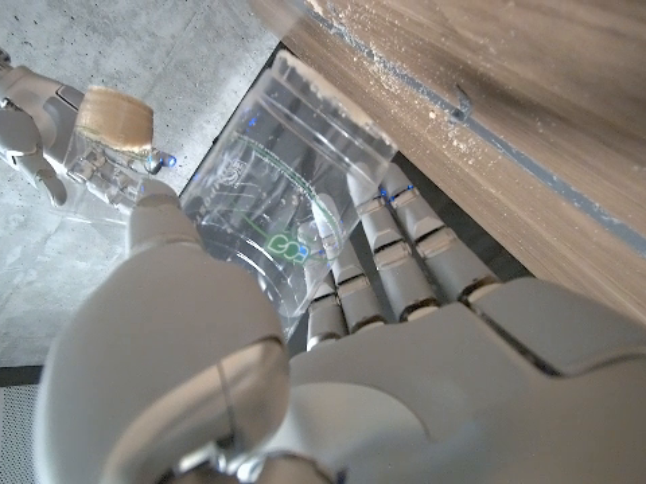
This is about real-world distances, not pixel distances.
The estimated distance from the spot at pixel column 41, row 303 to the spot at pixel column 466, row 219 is 142.0 cm.
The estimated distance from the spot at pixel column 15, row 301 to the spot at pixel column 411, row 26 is 143.6 cm.
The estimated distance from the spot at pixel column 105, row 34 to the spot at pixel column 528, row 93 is 91.9 cm.
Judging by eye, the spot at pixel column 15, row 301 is 102.1 cm from the camera.
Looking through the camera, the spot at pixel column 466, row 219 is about 47.1 cm away.
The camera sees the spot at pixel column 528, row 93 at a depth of 15.0 cm.
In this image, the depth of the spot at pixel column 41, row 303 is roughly 107.8 cm.
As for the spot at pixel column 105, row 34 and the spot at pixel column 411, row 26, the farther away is the spot at pixel column 105, row 34.
